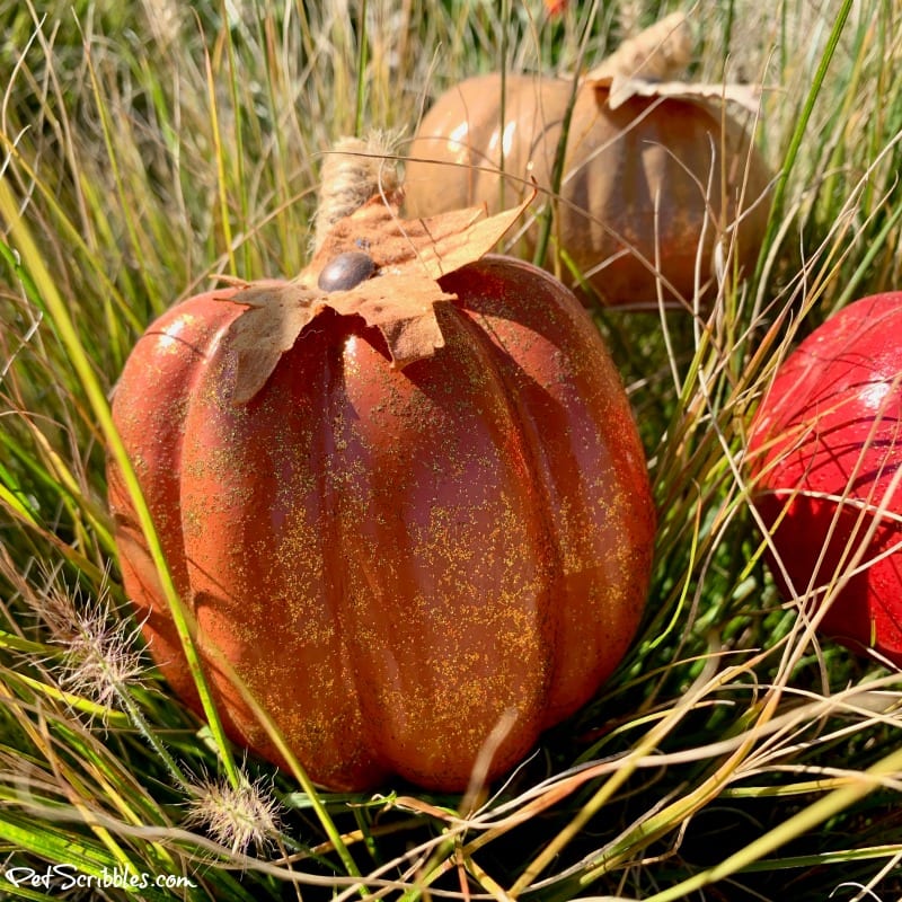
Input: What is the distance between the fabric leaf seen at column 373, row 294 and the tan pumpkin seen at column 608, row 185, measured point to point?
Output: Approximately 191 millimetres.
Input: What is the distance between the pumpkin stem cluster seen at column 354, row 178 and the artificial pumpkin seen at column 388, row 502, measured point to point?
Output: Approximately 110 millimetres.
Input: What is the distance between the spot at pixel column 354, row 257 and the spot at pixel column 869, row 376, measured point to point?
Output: Approximately 152 millimetres.
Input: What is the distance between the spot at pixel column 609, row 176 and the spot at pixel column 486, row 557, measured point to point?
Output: Approximately 222 millimetres.
